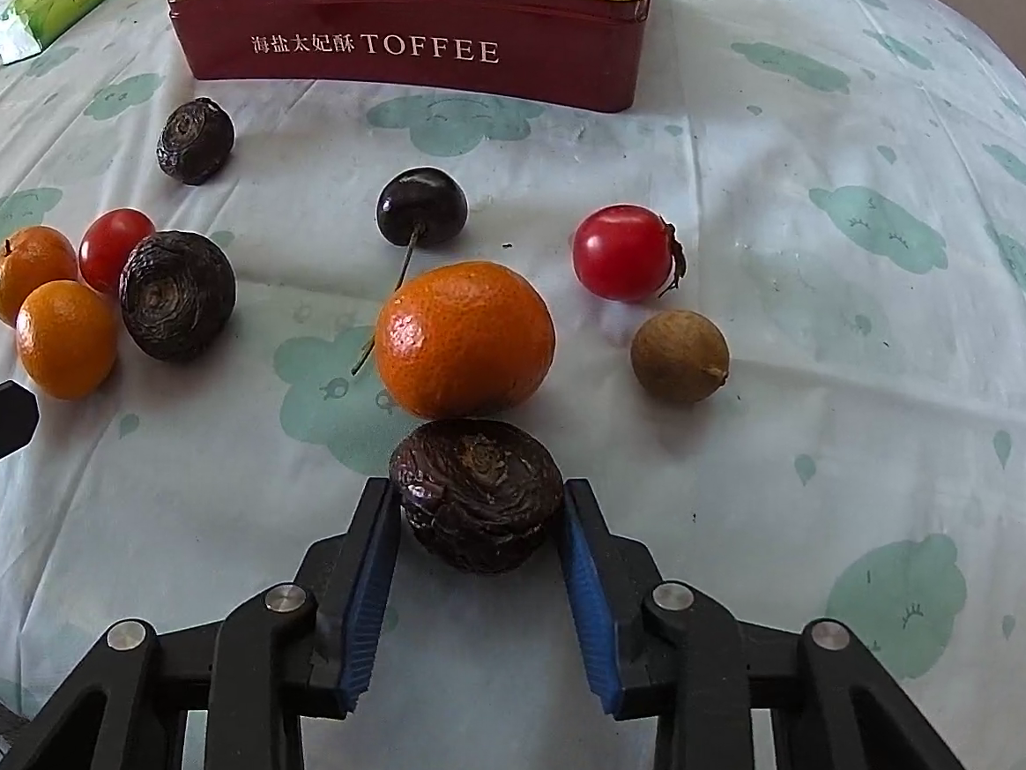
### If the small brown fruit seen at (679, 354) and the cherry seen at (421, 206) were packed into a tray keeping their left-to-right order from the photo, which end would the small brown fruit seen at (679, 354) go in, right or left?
right

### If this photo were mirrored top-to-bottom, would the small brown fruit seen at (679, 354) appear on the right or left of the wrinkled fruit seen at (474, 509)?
right

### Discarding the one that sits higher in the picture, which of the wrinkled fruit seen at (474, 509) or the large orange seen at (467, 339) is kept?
the wrinkled fruit

